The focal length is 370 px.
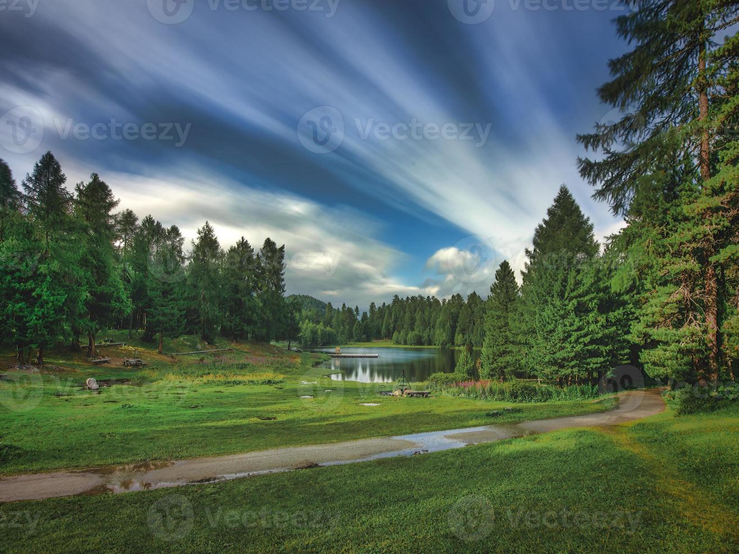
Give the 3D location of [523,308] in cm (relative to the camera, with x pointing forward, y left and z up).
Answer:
(3655, -1517, -312)

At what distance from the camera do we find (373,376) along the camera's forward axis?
169ft

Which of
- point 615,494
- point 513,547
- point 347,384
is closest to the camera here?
point 513,547

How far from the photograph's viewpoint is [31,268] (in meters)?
26.0

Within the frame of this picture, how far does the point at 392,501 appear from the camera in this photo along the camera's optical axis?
8.05 m

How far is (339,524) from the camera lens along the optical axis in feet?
22.8

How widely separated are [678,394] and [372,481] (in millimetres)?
15011

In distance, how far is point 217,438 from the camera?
542 inches

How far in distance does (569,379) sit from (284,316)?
49.8 meters

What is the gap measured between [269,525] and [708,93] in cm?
2161

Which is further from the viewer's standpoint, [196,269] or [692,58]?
[196,269]

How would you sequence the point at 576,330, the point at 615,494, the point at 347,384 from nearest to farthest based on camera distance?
1. the point at 615,494
2. the point at 576,330
3. the point at 347,384

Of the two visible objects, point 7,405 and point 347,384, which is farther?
point 347,384

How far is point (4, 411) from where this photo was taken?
1539cm

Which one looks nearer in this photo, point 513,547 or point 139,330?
point 513,547

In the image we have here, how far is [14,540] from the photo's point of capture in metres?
6.28

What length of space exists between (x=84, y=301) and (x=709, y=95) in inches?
1766

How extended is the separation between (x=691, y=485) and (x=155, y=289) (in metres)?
50.6

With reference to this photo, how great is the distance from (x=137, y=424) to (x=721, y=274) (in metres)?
29.4

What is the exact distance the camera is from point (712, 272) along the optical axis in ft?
51.5

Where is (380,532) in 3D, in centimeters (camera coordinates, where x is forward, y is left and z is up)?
(660, -19, -462)

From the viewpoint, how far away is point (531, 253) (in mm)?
46894

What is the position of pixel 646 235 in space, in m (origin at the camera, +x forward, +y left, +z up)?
(17.27, -12.77, 1.91)
